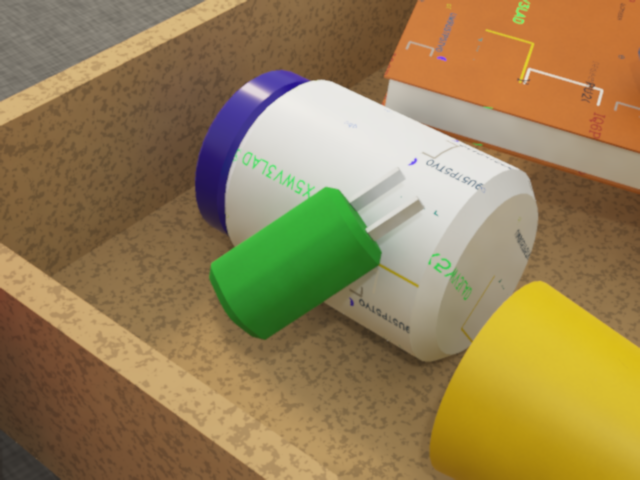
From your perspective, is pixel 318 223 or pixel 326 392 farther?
pixel 326 392

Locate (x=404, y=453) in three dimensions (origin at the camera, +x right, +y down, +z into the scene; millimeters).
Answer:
(27, 68, 347)

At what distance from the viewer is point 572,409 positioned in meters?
0.288

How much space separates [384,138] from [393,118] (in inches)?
0.59

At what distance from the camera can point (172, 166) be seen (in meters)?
0.436

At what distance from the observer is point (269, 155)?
0.365m

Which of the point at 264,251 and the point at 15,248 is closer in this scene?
the point at 264,251

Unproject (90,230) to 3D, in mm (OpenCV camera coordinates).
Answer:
(-87, -4, 414)

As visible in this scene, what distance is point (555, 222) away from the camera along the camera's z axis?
0.439 m

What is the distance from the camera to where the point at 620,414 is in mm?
286

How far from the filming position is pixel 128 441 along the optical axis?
0.291m

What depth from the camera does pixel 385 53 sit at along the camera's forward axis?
20.66 inches

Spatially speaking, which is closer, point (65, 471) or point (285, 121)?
point (65, 471)

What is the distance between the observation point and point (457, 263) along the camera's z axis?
1.098 feet

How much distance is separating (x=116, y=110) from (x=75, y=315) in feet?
0.416

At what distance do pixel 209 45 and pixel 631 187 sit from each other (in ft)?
0.549

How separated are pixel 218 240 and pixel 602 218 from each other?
15.5cm
